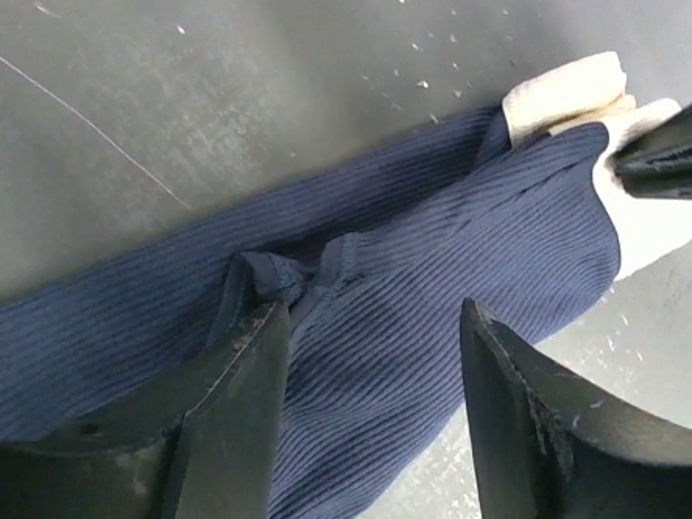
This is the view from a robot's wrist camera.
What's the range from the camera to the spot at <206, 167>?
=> 159 mm
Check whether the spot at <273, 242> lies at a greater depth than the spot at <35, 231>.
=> Yes
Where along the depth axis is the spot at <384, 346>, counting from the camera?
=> 163 mm
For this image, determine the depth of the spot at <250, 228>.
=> 161 mm
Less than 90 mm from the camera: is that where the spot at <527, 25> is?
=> No
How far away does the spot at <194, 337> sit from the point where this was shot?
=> 152 mm
